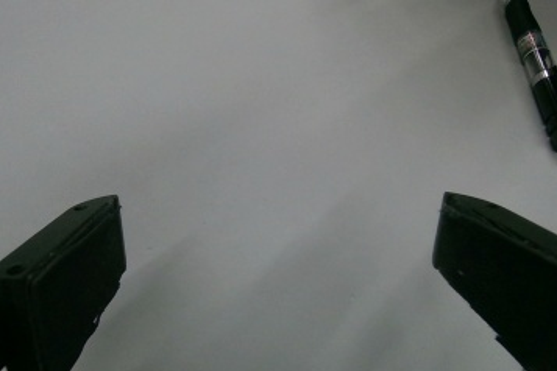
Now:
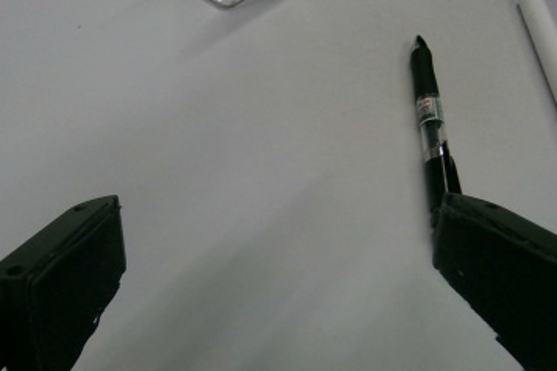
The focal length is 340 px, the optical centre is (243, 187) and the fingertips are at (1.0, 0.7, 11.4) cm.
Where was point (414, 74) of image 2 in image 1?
[510, 22]
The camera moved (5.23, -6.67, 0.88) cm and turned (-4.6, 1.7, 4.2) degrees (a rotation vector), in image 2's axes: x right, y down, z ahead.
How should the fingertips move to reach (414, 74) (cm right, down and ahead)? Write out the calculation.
Same point in image 1: (510, 22)
Lens distortion: small
Without the rotation = (510, 22) rotated by (4.6, -1.7, -4.2) degrees = (492, -29)
Disparity in y = -29 − 74 = -103 px
Pixels from centre = -29 − 187 = -216 px
Depth = (focal length × move down − pixels from centre × move ahead) / disparity = (340 × (-6.67) − (-216) × 0.88) / (-103) = (-2267.8 − (-190.08)) / (-103) = -2077.72 / (-103) = 20.2 cm
Right of the camera = (x − centre x) × depth / focal length = (414 − 243) × 20.2 / 340 = 10.2 cm
Down from the camera = (y − centre y) × depth / focal length = (74 − 187) × 20.2 / 340 = -6.7 cm
Offset = (right, down, depth) − fingertips = (10.2, -6.7, 20.2) − (1.0, 0.7, 11.4) = (9.2, -7.4, 8.8) cm
Between the fingers? no
